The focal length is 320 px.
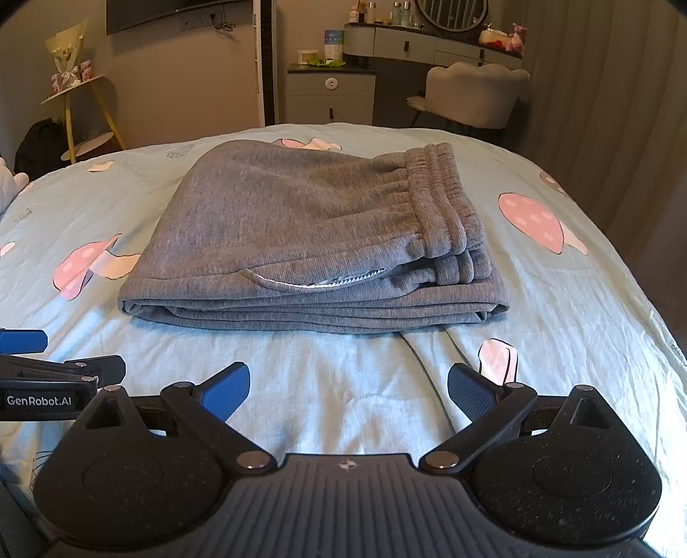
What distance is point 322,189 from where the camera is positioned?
31.7 cm

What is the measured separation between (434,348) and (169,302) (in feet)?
0.70

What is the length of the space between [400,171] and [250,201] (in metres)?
0.15

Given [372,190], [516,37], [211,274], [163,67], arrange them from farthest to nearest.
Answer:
[163,67] > [516,37] > [372,190] > [211,274]

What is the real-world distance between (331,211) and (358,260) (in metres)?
0.09

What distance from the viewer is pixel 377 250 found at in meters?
0.23

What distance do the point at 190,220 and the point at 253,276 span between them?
10.9cm

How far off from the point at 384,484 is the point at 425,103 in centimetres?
153.5

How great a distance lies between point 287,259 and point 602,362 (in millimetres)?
303

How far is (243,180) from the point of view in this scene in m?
0.31

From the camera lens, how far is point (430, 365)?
0.24 m

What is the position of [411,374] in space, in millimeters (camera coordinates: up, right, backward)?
(-64, 48, -235)

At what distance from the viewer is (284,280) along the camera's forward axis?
0.22 m

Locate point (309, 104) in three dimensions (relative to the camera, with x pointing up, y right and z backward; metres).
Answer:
(0.852, -0.176, -1.294)

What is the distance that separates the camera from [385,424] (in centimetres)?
20.0

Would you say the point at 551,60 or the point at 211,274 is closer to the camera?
the point at 211,274

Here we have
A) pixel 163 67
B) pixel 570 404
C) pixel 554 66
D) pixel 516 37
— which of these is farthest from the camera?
pixel 163 67

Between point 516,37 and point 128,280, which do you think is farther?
point 516,37

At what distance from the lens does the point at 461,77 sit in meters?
1.04

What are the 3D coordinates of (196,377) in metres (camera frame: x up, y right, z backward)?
(-0.066, -0.114, -0.220)

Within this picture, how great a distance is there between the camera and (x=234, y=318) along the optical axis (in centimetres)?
24.6

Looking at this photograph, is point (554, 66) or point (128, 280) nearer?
point (128, 280)

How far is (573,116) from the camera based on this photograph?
947 mm
